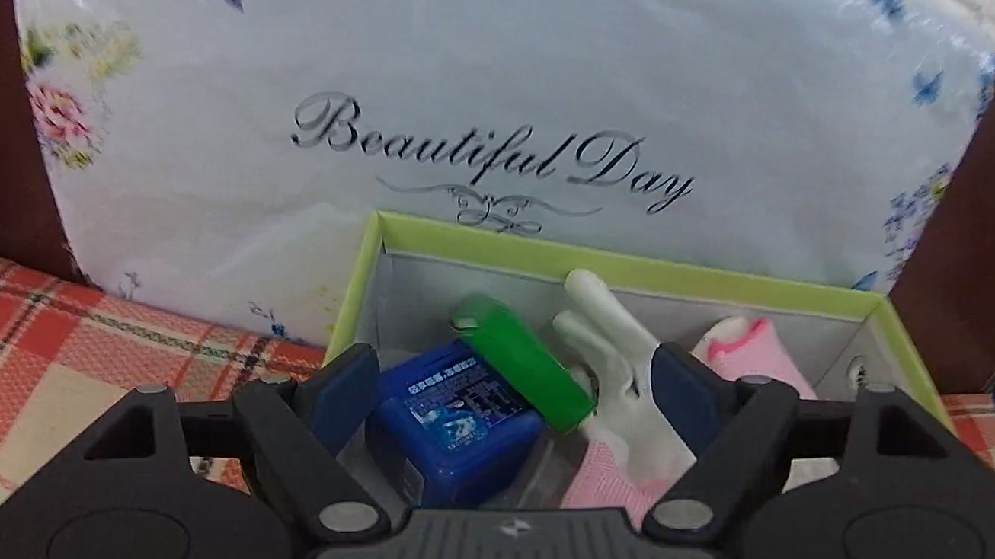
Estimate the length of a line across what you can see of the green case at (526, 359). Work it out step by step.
Real span ≈ 2.1 cm
Edges: (506, 380), (542, 343)
Span in the image = √((542 − 506)² + (380 − 343)²) = 52 px
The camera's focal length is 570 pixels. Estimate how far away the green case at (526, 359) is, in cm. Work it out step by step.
Distance from the camera = focal length × real span ÷ span in the image = 570 × 2.1 ÷ 52 = 23.0 cm
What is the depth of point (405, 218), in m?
0.246
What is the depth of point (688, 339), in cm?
27.9
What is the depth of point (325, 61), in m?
0.207
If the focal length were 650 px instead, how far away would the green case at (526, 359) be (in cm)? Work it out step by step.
Distance from the camera = focal length × real span ÷ span in the image = 650 × 2.1 ÷ 52 = 26.2 cm
